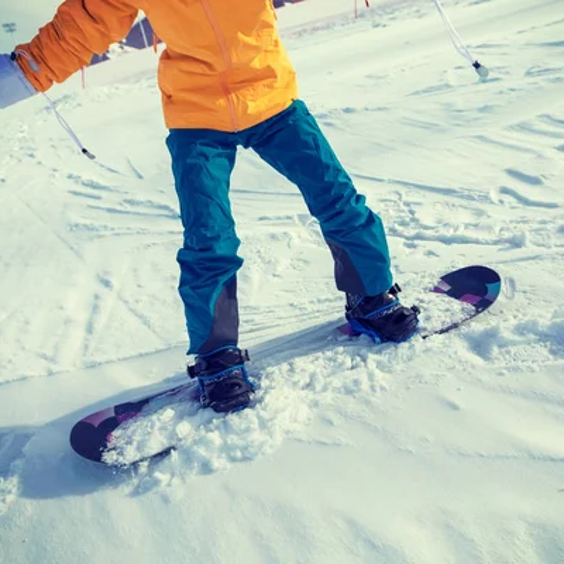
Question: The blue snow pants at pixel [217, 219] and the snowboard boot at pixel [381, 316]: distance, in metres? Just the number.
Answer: 0.56

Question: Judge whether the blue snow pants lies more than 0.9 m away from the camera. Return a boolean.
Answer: true

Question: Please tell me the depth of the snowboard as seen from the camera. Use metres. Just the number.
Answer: 1.66

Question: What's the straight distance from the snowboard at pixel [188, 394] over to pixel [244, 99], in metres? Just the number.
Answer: 0.85

